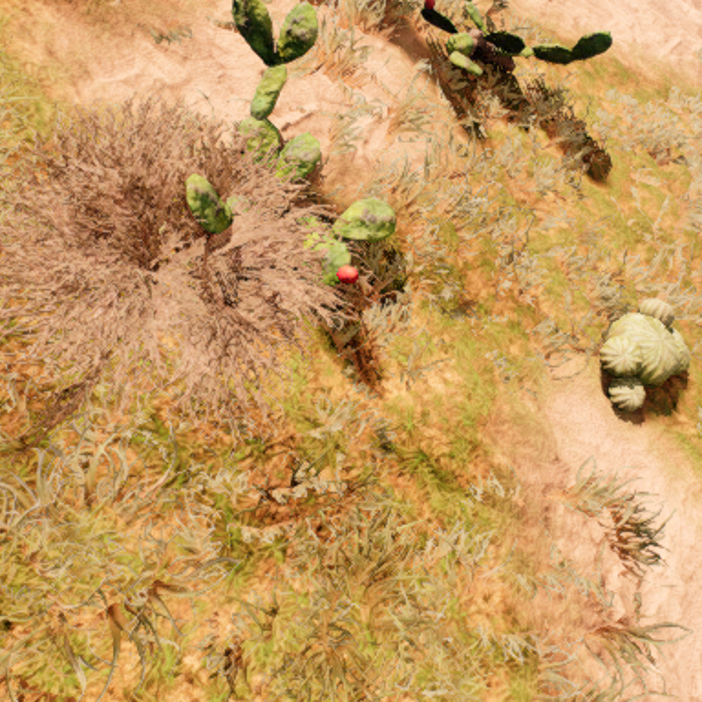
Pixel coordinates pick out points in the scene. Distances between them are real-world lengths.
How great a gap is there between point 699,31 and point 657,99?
136 cm

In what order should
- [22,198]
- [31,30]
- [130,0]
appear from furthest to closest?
[130,0], [31,30], [22,198]

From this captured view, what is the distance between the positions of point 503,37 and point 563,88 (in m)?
0.65

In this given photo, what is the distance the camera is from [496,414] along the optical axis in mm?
1952

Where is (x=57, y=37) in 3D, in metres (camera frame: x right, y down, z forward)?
(-0.89, -0.96, 1.78)

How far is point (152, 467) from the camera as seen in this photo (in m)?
1.49

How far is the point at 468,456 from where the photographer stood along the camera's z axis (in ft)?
6.03

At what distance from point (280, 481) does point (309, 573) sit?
258 millimetres

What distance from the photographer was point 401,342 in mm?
1896

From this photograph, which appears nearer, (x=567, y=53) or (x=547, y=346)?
(x=547, y=346)

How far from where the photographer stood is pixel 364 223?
178cm

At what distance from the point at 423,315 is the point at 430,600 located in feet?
2.84

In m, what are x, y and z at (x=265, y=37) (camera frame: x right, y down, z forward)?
(-0.25, -0.93, 1.67)

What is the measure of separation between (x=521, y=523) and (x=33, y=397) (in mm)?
1380

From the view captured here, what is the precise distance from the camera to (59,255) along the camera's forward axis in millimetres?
1399

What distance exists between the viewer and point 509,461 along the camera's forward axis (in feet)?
6.23

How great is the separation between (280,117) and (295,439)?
1.15m

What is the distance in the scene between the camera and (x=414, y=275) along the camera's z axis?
2018 mm

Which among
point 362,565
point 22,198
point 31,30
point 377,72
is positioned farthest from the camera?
point 377,72

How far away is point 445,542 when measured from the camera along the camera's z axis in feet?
5.47

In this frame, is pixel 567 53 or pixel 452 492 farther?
pixel 567 53

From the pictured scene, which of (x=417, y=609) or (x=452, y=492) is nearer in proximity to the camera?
(x=417, y=609)

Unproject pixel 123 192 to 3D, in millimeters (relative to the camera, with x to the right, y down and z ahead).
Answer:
(-563, -404, 1491)
